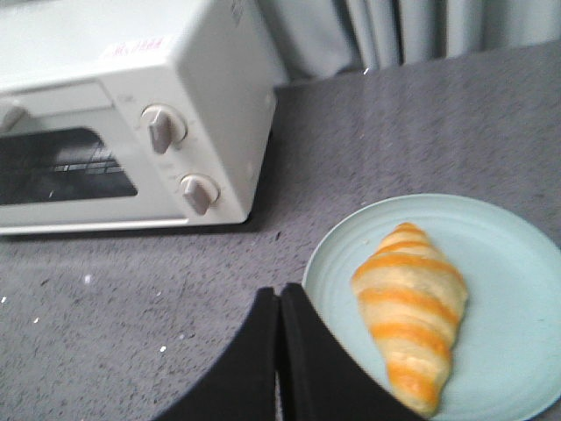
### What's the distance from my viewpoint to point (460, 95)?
I'd say 521 millimeters.

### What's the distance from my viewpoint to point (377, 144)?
I'd say 495 millimeters.

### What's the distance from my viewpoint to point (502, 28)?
I'd say 572 millimeters.

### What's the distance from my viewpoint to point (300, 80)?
I'd say 674 millimeters.

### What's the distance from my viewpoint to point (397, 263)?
I'd say 317 millimeters.

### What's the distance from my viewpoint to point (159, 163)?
I'd say 374 millimeters.

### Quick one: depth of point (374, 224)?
Approximately 399 millimeters.

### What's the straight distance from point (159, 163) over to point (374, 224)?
I get 201 millimeters.

